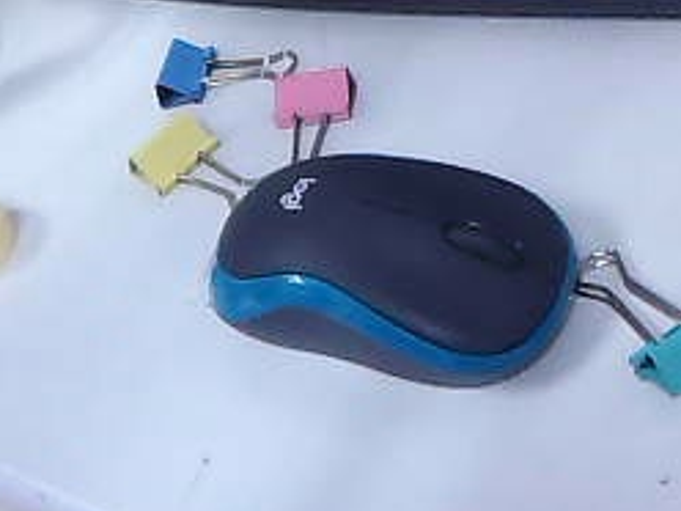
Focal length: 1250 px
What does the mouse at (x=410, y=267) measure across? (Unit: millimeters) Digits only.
56

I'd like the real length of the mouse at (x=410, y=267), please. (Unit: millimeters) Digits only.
89

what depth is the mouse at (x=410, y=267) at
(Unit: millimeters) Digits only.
304

